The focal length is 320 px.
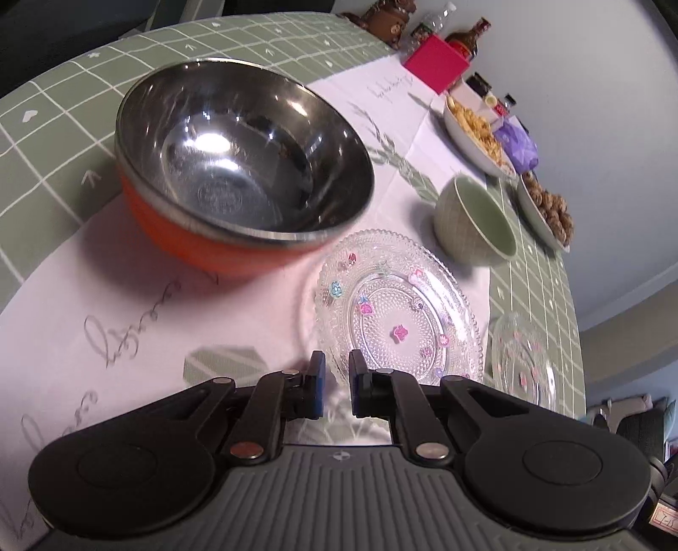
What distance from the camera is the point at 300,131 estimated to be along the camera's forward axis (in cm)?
16.2

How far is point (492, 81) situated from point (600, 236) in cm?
72.3

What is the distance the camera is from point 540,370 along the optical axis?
1.023 feet

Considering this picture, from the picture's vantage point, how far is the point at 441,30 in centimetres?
62.9

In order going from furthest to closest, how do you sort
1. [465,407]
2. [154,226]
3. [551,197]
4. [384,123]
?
1. [551,197]
2. [384,123]
3. [154,226]
4. [465,407]

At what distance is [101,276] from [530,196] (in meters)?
0.60

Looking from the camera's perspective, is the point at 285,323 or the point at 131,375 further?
the point at 285,323

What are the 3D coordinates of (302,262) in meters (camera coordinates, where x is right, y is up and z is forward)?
(-0.023, 0.013, 0.193)

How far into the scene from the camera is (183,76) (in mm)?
119

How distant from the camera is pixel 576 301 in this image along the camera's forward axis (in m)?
1.15

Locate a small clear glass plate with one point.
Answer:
[398, 311]

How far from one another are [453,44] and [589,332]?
8.041ft

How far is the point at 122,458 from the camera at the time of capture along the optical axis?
4.8 centimetres

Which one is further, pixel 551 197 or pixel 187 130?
pixel 551 197

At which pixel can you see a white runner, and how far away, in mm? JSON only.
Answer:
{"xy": [140, 313], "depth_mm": 127}

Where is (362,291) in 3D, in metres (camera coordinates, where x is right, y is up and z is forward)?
(0.014, -0.005, 0.200)

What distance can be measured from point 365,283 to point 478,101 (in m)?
0.78

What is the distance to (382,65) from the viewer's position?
0.51 metres

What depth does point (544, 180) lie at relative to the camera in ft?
2.84
